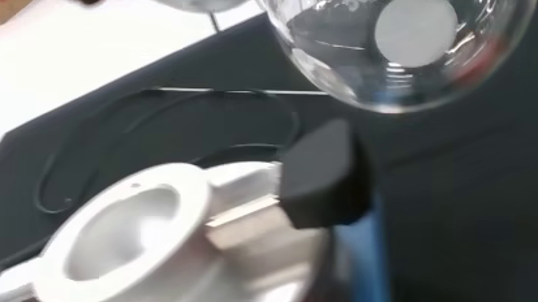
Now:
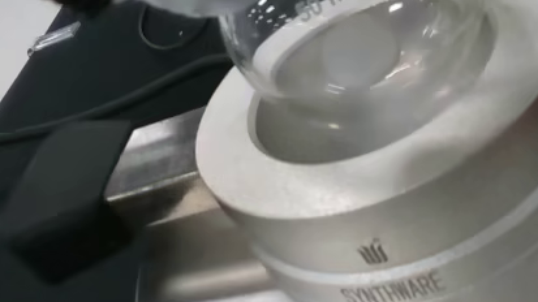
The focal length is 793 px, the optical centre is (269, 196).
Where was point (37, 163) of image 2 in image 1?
out of view
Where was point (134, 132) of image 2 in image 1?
[2, 272]
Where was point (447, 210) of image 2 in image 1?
[151, 296]
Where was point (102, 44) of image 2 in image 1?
[5, 211]
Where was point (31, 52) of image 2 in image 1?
out of view
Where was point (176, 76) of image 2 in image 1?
hidden
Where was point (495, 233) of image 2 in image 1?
out of view
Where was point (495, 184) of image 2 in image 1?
[174, 282]
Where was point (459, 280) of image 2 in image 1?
out of view
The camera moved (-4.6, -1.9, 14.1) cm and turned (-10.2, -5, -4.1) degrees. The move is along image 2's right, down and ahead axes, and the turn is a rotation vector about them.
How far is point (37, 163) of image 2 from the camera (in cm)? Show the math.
In image 1: out of view, so can't triangulate
Depth ≈ 20.2 cm
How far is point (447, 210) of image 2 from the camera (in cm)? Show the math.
In image 1: (151, 296)
Lens distortion: small
Without the rotation = (151, 296) rotated by (10.2, 5, 4.1) degrees = (220, 148)
Parallax in x = 220 − 447 = -227 px
Pixels from centre = 220 − 269 = -49 px
Depth = (focal length × move right − pixels from centre × move ahead) / parallax = (793 × (-4.6) − (-49) × 14.1) / (-227) = (-3647.8 − (-690.9)) / (-227) = -2956.9 / (-227) = 13.0 cm
